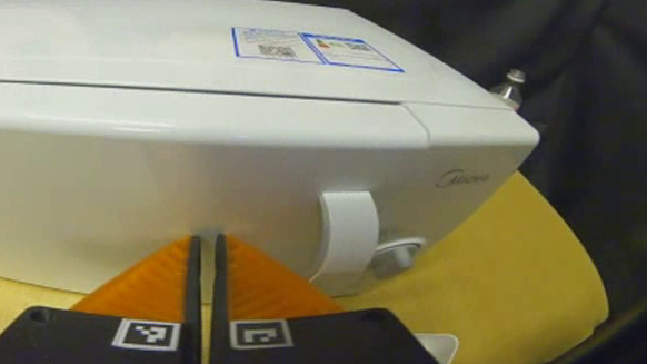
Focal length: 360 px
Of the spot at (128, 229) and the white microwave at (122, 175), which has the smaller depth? The white microwave at (122, 175) is the nearer one.
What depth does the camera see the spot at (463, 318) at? Roughly 320 mm.
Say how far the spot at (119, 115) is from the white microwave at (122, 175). It comes to 24 mm.
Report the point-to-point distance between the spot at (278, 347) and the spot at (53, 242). Somewhere around 129 mm.
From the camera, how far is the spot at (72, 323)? Roughly 68 mm.
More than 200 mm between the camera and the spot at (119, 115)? No.
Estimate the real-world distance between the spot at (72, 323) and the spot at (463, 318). roughly 348 mm
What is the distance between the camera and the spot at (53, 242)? About 133 mm.
